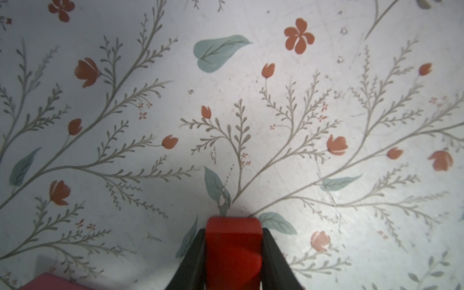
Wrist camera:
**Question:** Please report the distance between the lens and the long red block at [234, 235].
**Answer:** 0.082 m

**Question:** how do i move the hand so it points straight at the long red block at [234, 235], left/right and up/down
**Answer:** Right: 0.001 m / up: 0.013 m

